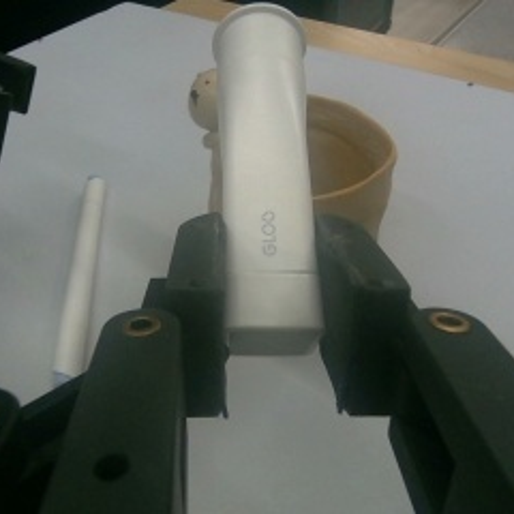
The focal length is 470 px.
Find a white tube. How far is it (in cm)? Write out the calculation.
Location: (268, 172)
Edge pixels: (222, 182), (309, 177)
Size in the image = √((309 - 222)² + (182 - 177)²) = 87 px
True size ≈ 1.7 cm
Depth = focal length · true size / size in the image = 470 · 1.7 / 87 = 9.2 cm
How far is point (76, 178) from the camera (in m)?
0.308
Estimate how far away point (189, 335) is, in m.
0.067
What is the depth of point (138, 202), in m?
0.287
